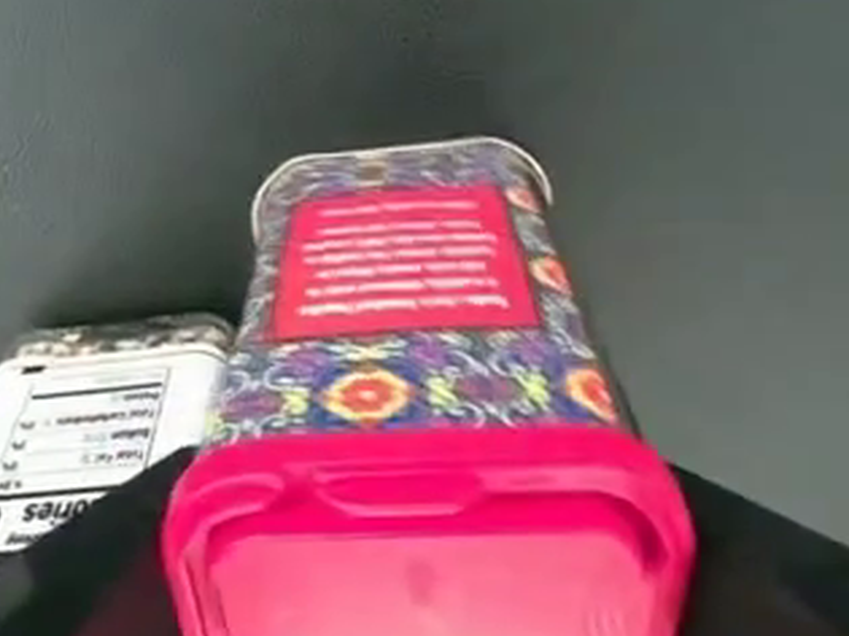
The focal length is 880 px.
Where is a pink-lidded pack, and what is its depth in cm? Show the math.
Pixel: (429, 548)
Edge pixels: (184, 479), (669, 479)
Size in the image = 669 − 184 = 485 px
True size ≈ 4.1 cm
Depth = focal length × true size ÷ size in the image = 880 × 4.1 ÷ 485 = 7.4 cm
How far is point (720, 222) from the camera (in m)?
0.144
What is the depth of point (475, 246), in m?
0.105
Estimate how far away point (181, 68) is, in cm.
13.3
